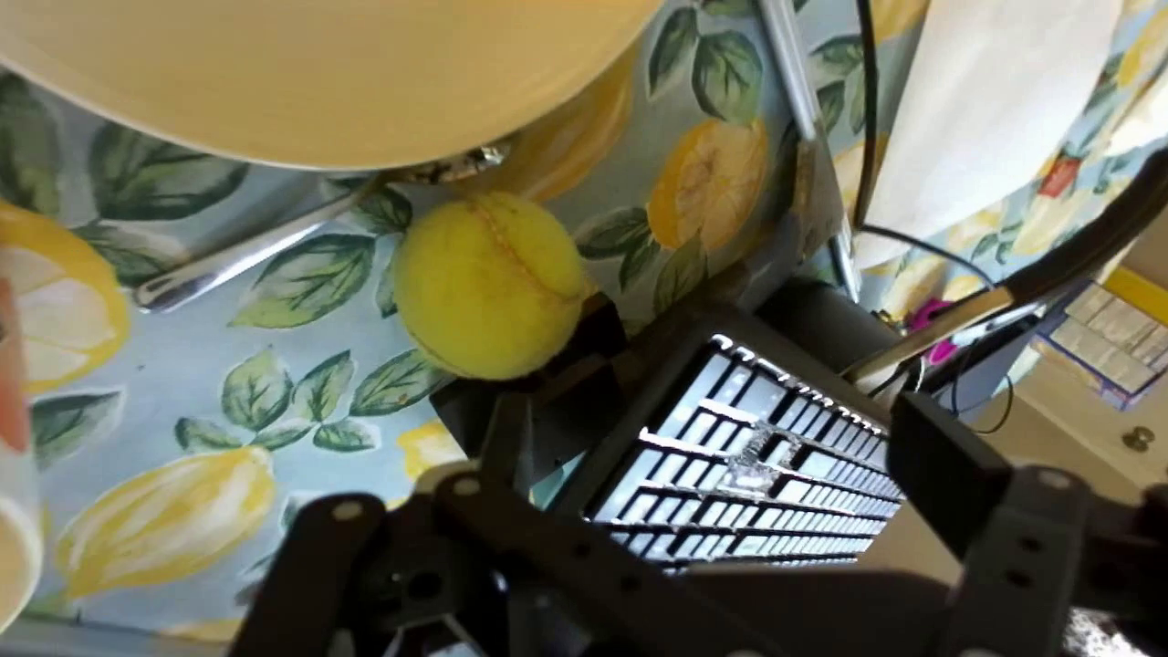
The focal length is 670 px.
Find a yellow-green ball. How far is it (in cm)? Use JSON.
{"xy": [488, 267], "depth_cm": 20.5}
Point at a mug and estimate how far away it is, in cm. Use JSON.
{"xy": [22, 546], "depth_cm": 12.3}
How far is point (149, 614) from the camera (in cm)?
29.9
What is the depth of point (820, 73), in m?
0.313
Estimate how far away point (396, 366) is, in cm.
28.3
